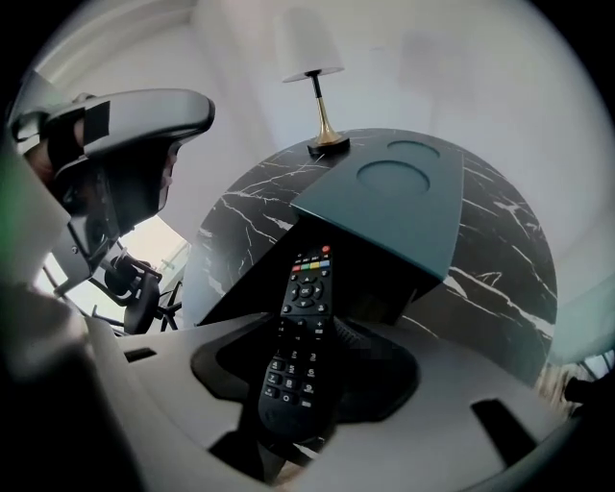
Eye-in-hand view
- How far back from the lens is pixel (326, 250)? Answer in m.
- 0.119 m.
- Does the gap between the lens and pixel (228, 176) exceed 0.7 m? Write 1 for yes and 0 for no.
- 1
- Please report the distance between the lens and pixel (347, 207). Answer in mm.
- 125 mm.
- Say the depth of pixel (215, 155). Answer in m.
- 1.010 m.
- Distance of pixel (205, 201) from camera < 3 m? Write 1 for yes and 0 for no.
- 1
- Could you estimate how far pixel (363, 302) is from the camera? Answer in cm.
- 13.7 cm.
